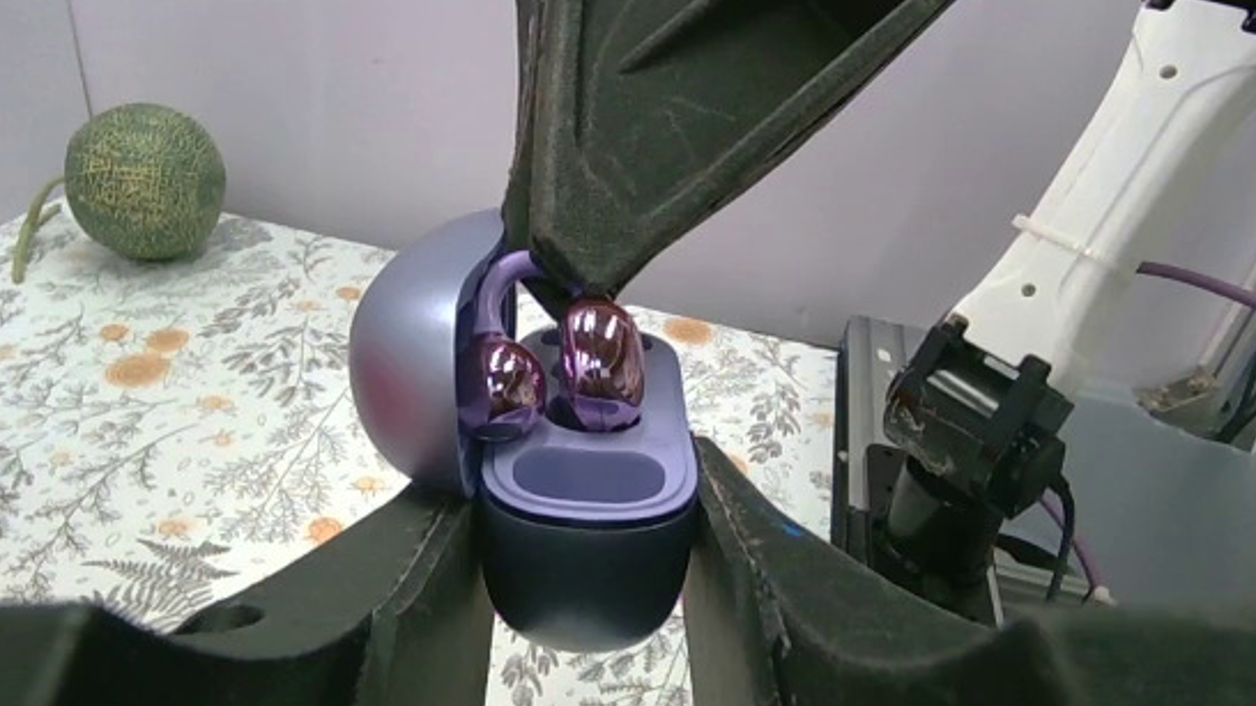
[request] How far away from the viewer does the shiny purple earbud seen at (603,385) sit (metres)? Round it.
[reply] 0.11 metres
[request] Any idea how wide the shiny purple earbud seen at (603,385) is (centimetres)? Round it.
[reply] 1 centimetre
